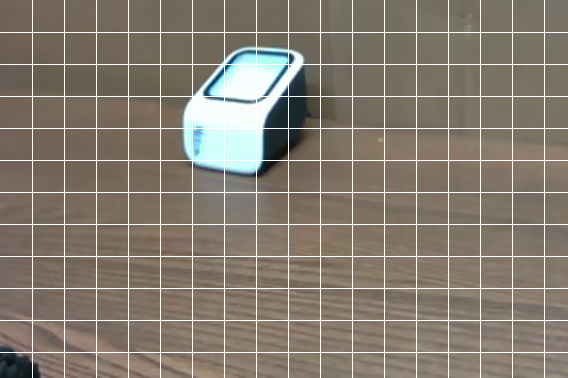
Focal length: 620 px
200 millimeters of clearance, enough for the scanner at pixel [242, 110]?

yep

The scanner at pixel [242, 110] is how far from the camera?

575 millimeters

